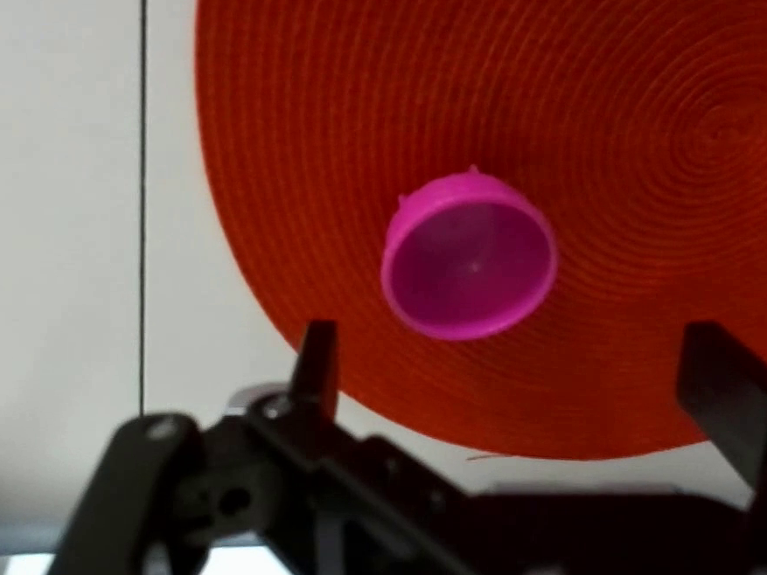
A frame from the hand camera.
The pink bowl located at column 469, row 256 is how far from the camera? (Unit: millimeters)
About 235 millimeters.
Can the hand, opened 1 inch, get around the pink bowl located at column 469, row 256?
Nope.
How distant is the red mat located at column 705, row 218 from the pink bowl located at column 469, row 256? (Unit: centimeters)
About 9.8 centimeters.
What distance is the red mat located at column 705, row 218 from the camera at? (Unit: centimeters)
About 25.3 centimeters.
